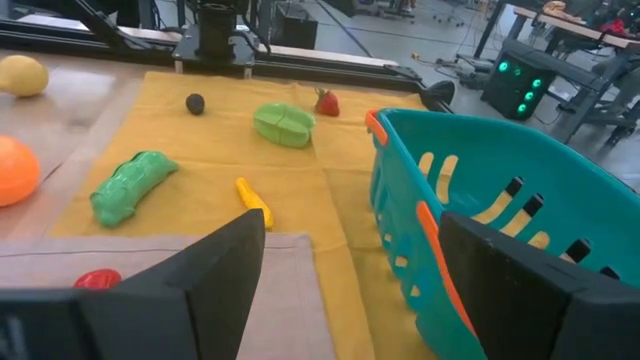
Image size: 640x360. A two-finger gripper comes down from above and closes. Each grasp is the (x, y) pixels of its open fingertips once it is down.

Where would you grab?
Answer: [[248, 132], [316, 131]]

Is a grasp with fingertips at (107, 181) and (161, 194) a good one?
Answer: Yes

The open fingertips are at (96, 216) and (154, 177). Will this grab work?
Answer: No

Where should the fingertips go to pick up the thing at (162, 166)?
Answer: [[89, 182], [175, 199]]

